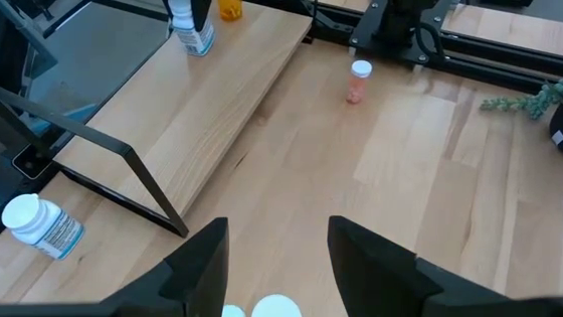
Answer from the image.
Would advancing the gripper 0.39 m along its pointing direction leave the fingertips short of the point level with the wide white cap at pixel (21, 209)? True or false?
false
Is a 0.43 m forward movement of the gripper going to overshoot the small bottle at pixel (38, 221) with the fingertips? True or false?
true
what side of the gripper is the small bottle on, horizontally speaking, in this image?
left
Which lateral direction increases the gripper's distance from the wide white cap at pixel (21, 209)?
right
